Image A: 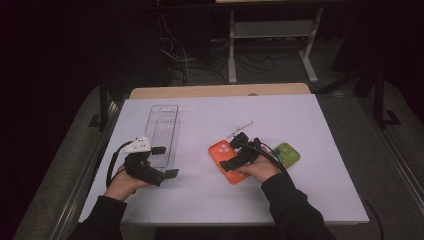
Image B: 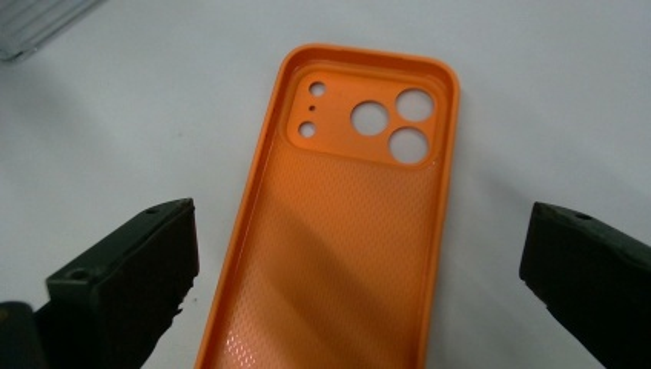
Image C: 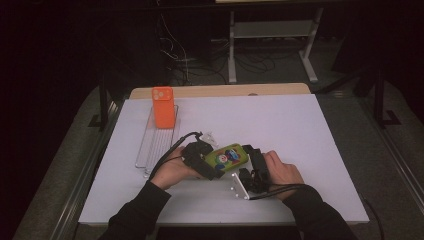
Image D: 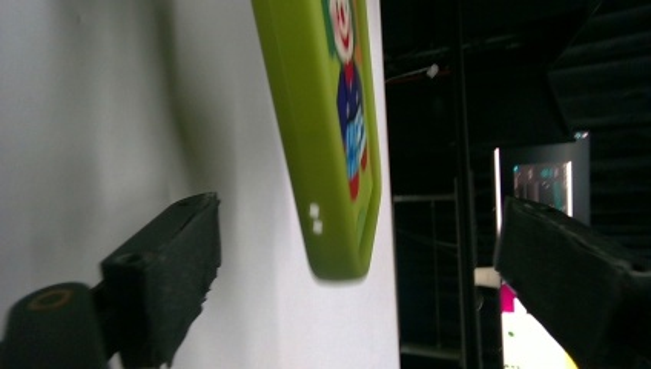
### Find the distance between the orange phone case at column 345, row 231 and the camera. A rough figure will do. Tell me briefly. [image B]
Maybe 0.13 metres.

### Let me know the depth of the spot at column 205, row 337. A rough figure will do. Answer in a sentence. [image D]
I'd estimate 0.14 metres.

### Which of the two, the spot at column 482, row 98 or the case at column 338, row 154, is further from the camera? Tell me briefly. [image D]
Probably the spot at column 482, row 98.

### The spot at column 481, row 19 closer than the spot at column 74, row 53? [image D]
nope

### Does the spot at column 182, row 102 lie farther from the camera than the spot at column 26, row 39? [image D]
yep

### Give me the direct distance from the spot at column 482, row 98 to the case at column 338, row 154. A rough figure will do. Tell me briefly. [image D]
About 1.37 metres, straight-line.

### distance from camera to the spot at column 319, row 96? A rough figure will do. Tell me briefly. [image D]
Approximately 0.08 metres.

